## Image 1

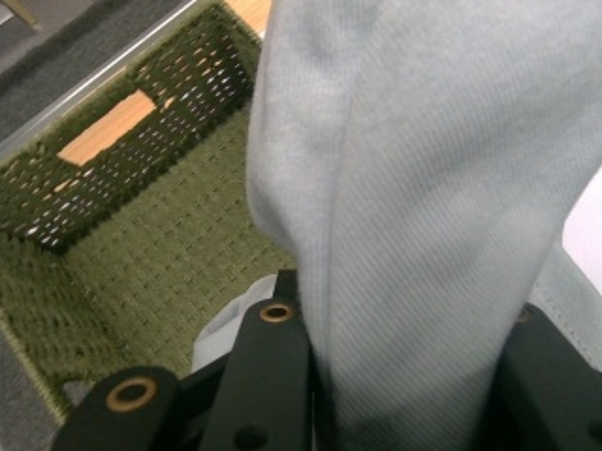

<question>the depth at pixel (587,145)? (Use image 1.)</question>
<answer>About 59 millimeters.</answer>
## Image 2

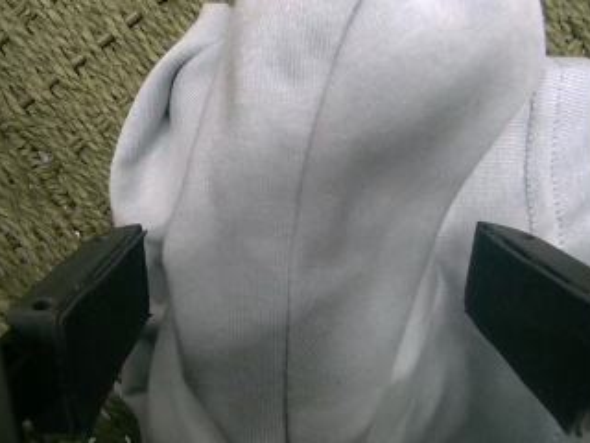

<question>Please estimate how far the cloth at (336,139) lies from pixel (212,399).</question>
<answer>About 58 millimeters.</answer>
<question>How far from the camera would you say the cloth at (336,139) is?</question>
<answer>About 70 millimeters.</answer>
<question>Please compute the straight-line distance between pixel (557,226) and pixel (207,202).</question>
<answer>About 78 millimeters.</answer>
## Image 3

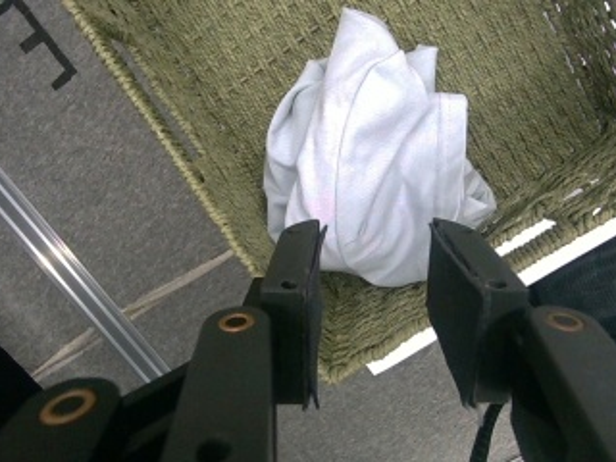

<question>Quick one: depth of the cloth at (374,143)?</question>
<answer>About 248 millimeters.</answer>
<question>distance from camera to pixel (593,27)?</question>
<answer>About 260 millimeters.</answer>
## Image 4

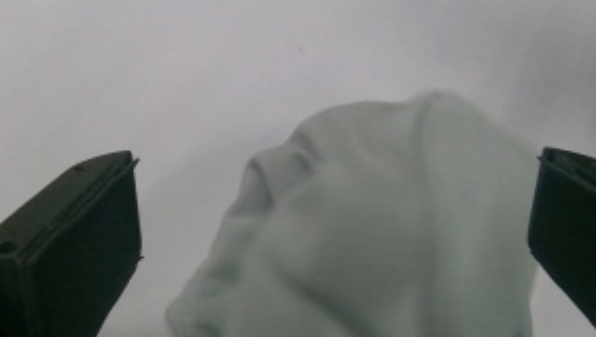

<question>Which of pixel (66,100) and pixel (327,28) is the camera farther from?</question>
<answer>Pixel (327,28).</answer>
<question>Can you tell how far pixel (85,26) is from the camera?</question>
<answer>About 251 millimeters.</answer>
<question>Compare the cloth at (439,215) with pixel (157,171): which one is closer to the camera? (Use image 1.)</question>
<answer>The cloth at (439,215).</answer>
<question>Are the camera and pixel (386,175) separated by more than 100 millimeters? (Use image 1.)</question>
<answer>No.</answer>
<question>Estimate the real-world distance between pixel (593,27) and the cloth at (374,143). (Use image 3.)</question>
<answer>About 168 millimeters.</answer>
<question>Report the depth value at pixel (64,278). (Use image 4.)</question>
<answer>About 65 millimeters.</answer>
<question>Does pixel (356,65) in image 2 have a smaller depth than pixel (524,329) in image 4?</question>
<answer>Yes.</answer>
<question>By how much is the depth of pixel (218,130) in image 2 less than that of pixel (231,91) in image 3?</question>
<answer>250 millimeters.</answer>
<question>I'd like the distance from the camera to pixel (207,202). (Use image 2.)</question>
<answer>About 75 millimeters.</answer>
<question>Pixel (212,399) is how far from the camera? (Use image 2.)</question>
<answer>About 83 millimeters.</answer>
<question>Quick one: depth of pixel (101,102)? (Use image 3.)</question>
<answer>About 994 millimeters.</answer>
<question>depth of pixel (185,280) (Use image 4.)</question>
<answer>About 205 millimeters.</answer>
